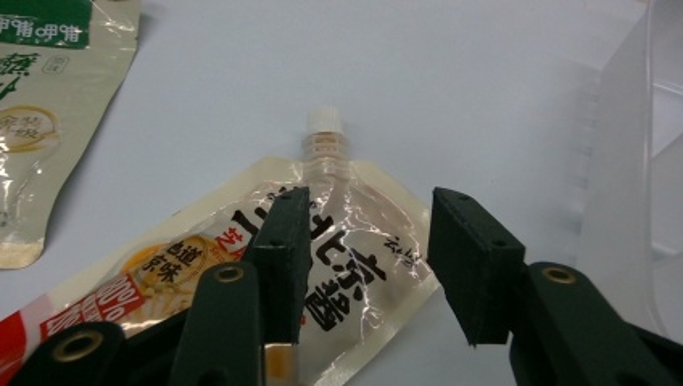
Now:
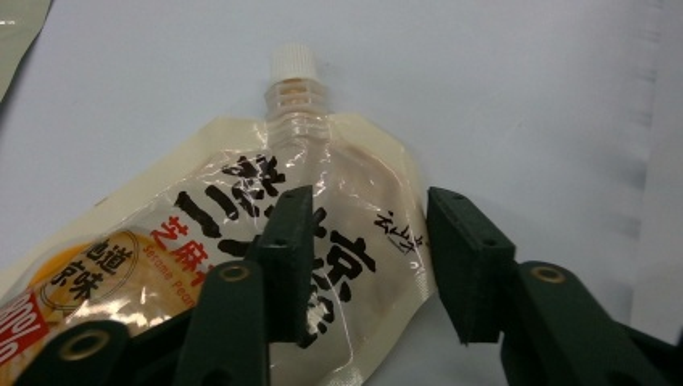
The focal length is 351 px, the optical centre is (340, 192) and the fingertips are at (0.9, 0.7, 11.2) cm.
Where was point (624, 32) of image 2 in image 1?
[570, 118]
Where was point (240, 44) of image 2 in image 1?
[283, 102]
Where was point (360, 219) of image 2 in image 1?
[373, 241]
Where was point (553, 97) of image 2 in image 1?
[517, 161]
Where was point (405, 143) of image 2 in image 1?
[407, 188]
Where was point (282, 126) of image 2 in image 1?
[315, 166]
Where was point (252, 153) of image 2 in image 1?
[290, 185]
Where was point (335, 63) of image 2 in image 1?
[355, 123]
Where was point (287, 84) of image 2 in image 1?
[321, 135]
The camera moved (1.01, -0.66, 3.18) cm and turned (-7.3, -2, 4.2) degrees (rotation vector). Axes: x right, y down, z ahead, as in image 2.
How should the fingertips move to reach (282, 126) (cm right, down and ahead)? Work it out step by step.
In image 1: (315, 166)
Lens distortion: small
Corrected for the turn = (315, 166) rotated by (7.3, 2, -4.2) degrees = (323, 122)
Shift in x = 323 − 282 = 41 px
Pixels from centre = 323 − 340 = -17 px
Depth = (focal length × move right − pixels from centre × move ahead) / shift = (351 × 1.01 − (-17) × 3.18) / 41 = (354.51 − (-54.06)) / 41 = 408.57 / 41 = 10.0 cm
Right of the camera = (x − centre x) × depth / focal length = (282 − 340) × 10.0 / 351 = -1.7 cm
Down from the camera = (y − centre y) × depth / focal length = (126 − 192) × 10.0 / 351 = -1.9 cm
Offset = (right, down, depth) − fingertips = (-1.7, -1.9, 10.0) − (0.9, 0.7, 11.2) = (-2.6, -2.6, -1.2) cm
Is that point where the fingertips would close? no
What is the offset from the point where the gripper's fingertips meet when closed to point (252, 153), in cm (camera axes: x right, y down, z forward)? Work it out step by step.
In image 1: (290, 185)
Lens distortion: small
Corrected for the turn = (290, 185) rotated by (7.3, 2, -4.2) degrees = (300, 143)
Shift in x = 300 − 252 = 48 px
Pixels from centre = 300 − 340 = -40 px
Depth = (focal length × move right − pixels from centre × move ahead) / shift = (351 × 1.01 − (-40) × 3.18) / 48 = (354.51 − (-127.2)) / 48 = 481.71 / 48 = 10.0 cm
Right of the camera = (x − centre x) × depth / focal length = (252 − 340) × 10.0 / 351 = -2.5 cm
Down from the camera = (y − centre y) × depth / focal length = (153 − 192) × 10.0 / 351 = -1.1 cm
Offset = (right, down, depth) − fingertips = (-2.5, -1.1, 10.0) − (0.9, 0.7, 11.2) = (-3.4, -1.8, -1.2) cm
Is that point where the fingertips would close? no
